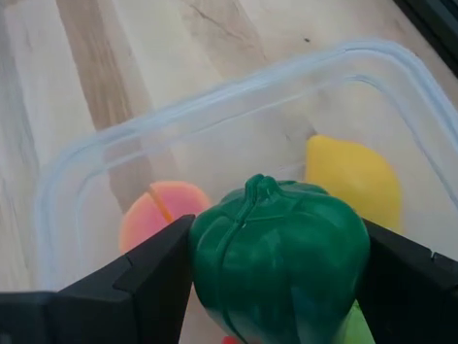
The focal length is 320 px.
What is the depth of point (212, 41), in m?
0.227
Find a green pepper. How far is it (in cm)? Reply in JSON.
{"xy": [278, 241], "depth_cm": 7.2}
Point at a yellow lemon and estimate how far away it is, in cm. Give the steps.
Location: (347, 168)
Edges: (307, 145), (401, 205)
Size in pixels = sqrt((401 - 307)^2 + (205 - 145)^2) = 112 px
Actual size ≈ 5.3 cm
Depth = focal length * actual size / size in pixels = 320 * 5.3 / 112 = 15.1 cm
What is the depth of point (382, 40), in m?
0.210
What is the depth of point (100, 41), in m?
0.239
